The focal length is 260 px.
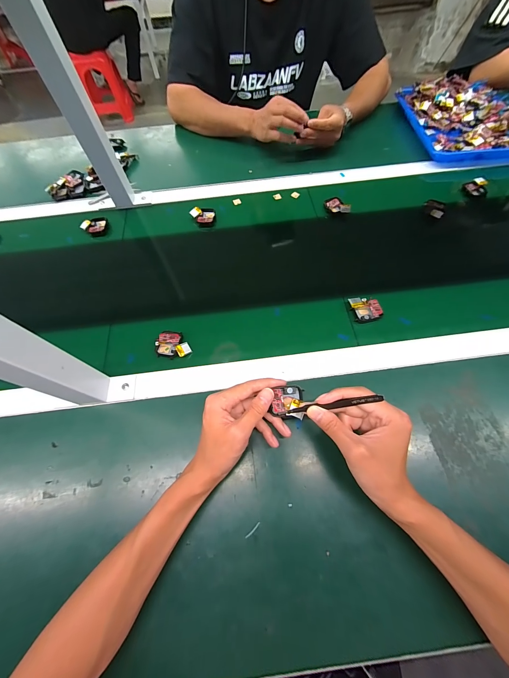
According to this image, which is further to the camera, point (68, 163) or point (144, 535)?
point (68, 163)

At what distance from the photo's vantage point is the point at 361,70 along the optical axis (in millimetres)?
718

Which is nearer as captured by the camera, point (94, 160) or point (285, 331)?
point (285, 331)

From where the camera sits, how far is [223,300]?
0.92 meters

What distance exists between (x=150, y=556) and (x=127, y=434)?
150 millimetres

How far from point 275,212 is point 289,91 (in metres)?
0.45

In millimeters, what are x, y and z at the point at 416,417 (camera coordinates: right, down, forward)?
(226, 109, 360)

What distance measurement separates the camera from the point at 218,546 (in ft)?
1.00

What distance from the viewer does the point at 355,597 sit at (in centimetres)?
27.9

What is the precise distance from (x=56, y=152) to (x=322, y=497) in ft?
3.25

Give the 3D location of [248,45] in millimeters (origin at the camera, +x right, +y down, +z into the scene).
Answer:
(-15, -743, 654)

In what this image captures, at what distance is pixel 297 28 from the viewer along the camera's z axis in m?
0.64

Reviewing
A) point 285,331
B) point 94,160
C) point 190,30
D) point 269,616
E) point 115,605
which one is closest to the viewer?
point 115,605

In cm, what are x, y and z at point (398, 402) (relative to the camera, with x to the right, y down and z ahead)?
(20.5, 9.1, 36.9)

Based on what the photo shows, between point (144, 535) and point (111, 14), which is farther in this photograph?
point (111, 14)

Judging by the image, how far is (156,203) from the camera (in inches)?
22.99

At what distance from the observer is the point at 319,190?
0.58 m

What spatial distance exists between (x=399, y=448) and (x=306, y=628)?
0.21m

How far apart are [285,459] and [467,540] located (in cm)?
19.3

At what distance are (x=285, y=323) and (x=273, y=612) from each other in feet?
1.18

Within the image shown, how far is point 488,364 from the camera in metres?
0.38

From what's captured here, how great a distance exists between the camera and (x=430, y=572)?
0.930 feet

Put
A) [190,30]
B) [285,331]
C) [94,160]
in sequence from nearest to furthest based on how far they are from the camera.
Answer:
[285,331] → [94,160] → [190,30]
